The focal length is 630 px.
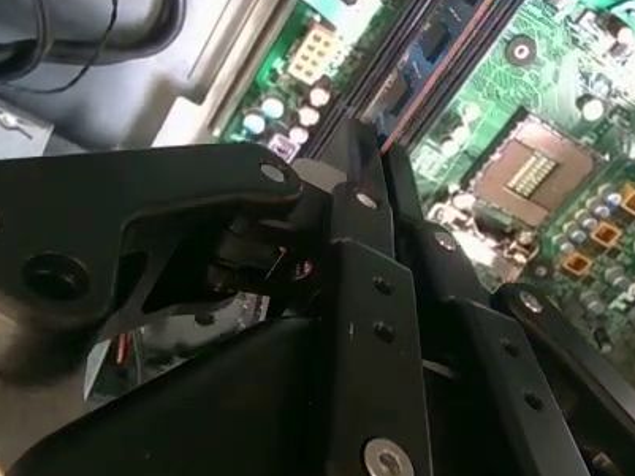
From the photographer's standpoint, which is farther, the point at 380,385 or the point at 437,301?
the point at 437,301

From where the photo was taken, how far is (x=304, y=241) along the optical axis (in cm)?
11.2

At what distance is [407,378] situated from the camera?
77 mm

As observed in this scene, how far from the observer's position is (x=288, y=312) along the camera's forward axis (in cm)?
10.8

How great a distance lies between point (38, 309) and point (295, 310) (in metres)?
0.05

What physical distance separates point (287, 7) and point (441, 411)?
0.582ft

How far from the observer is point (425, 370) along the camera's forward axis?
9.2 cm

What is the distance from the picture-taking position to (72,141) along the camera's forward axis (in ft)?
0.88

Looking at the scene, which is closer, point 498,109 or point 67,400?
point 67,400

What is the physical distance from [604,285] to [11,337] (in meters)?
0.28

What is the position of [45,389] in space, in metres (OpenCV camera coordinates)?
(-0.029, 0.016, 0.070)

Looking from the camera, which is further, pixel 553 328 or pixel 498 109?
pixel 498 109

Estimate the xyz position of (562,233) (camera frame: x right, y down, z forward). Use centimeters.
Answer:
(10.9, -0.2, 27.3)

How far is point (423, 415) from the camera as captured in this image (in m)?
0.07

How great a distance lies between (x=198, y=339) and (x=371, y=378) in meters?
0.26

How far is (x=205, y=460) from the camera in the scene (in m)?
0.07

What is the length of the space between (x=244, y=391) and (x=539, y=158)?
209 millimetres

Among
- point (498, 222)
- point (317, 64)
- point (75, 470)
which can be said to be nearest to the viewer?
point (75, 470)

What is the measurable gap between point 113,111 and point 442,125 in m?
0.14

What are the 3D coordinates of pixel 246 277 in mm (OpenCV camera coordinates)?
(-12, 7, 111)

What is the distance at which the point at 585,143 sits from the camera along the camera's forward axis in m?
0.25

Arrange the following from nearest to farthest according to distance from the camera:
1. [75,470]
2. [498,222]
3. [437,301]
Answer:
[75,470], [437,301], [498,222]

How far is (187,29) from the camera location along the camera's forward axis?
9.44 inches
